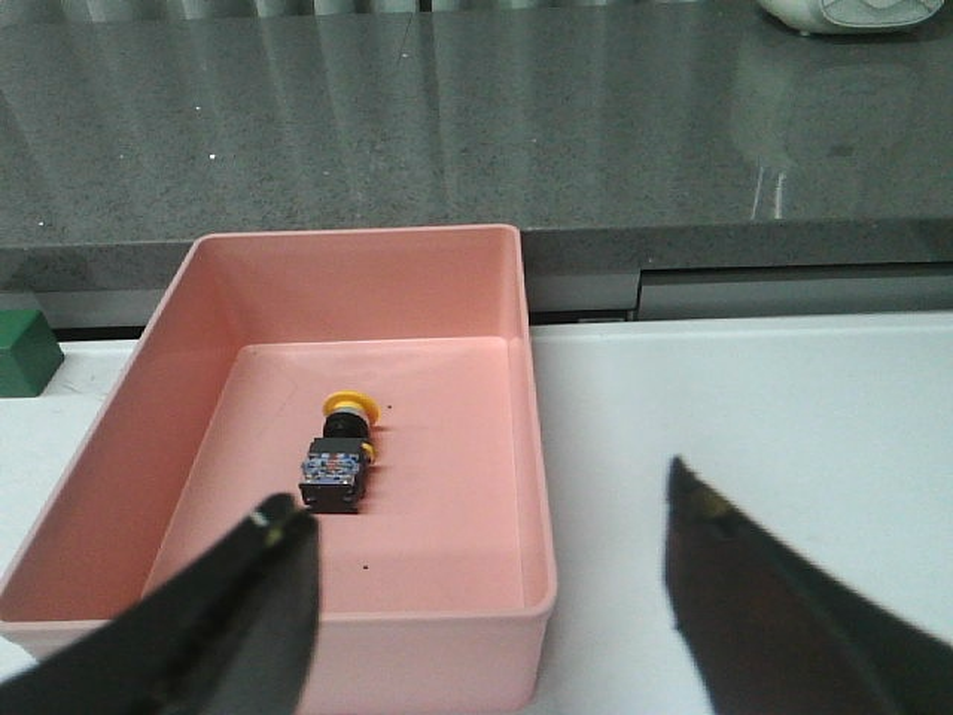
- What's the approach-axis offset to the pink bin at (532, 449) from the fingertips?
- 23.2 centimetres
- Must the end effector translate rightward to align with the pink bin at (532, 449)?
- Yes
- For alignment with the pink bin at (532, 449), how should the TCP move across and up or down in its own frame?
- Right 2.6 centimetres, then down 11.1 centimetres
